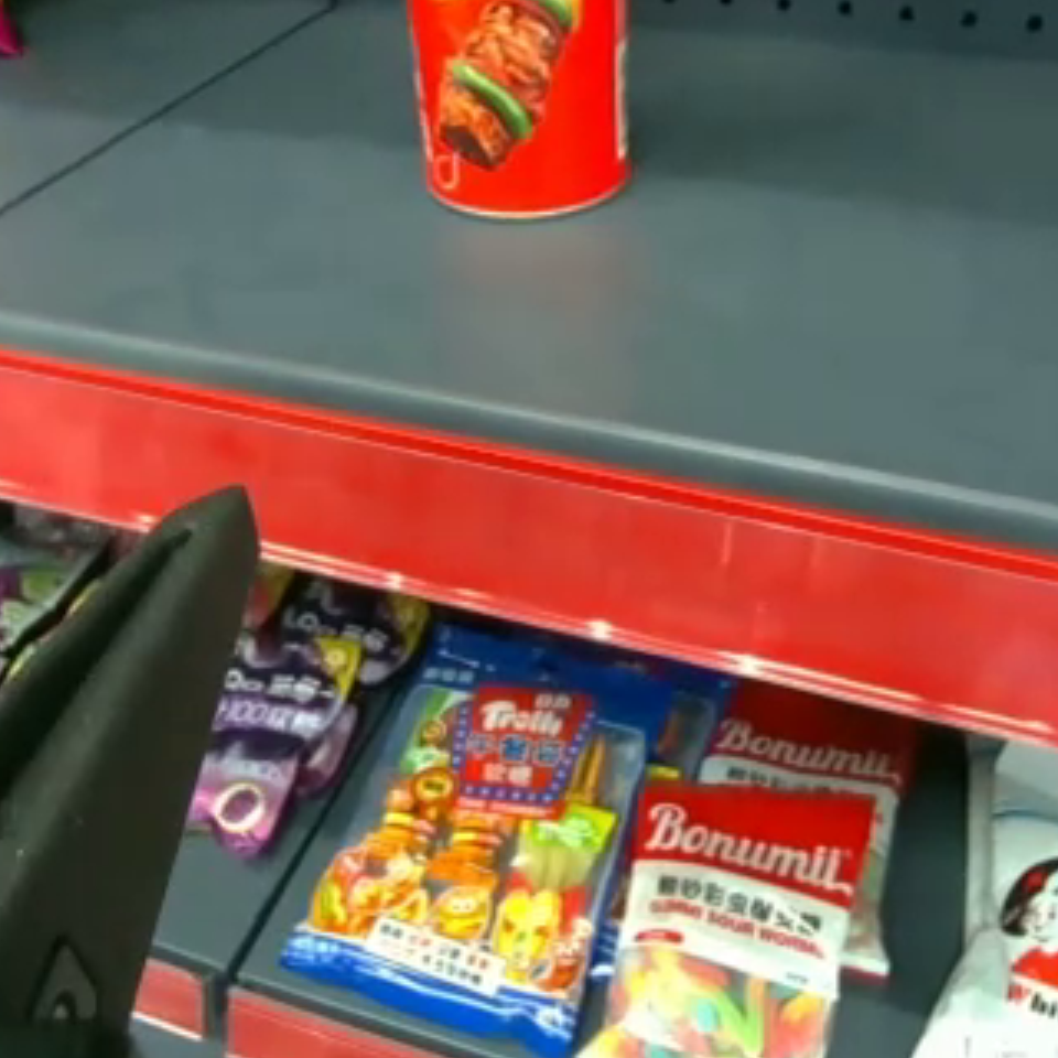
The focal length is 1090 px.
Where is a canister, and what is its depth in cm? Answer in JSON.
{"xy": [517, 90], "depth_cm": 30.0}
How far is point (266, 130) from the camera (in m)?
0.39
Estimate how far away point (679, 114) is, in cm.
39.2
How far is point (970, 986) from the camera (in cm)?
56.0
